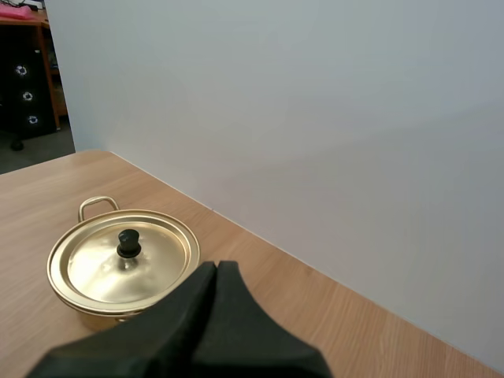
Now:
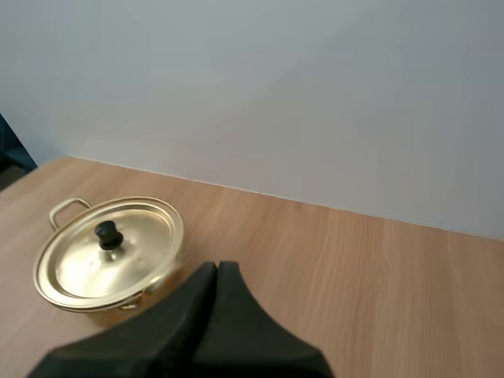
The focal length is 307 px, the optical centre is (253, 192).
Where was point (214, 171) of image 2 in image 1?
[239, 211]
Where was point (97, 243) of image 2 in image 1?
[115, 247]
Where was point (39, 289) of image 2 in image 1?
[49, 273]
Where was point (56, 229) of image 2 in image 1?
[81, 221]
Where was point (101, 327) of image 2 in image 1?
[87, 330]
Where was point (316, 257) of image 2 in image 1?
[313, 328]
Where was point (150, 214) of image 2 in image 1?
[171, 235]
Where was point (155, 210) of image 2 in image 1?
[176, 232]
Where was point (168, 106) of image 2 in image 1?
[219, 140]
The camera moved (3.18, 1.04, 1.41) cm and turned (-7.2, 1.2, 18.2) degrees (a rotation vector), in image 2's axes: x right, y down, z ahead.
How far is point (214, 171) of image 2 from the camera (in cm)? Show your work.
Same point in image 1: (239, 211)
Lens distortion: small
Corrected for the turn = (239, 211) rotated by (7.2, -1.2, -18.2) degrees = (233, 177)
Parallax in x = 233 - 214 = 19 px
Pixels from centre = 233 - 253 = -20 px
Depth = (focal length * move right - pixels from centre * move ahead) / parallax = (307 * 3.18 - (-20) * 1.41) / 19 = (976.26 - (-28.2)) / 19 = 1004.46 / 19 = 52.9 cm
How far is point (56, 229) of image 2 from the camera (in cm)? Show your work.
Same point in image 1: (81, 221)
Lens distortion: small
Corrected for the turn = (81, 221) rotated by (7.2, -1.2, -18.2) degrees = (87, 236)
Parallax in x = 87 - 56 = 31 px
Pixels from centre = 87 - 253 = -166 px
Depth = (focal length * move right - pixels from centre * move ahead) / parallax = (307 * 3.18 - (-166) * 1.41) / 31 = (976.26 - (-234.06)) / 31 = 1210.32 / 31 = 39.0 cm
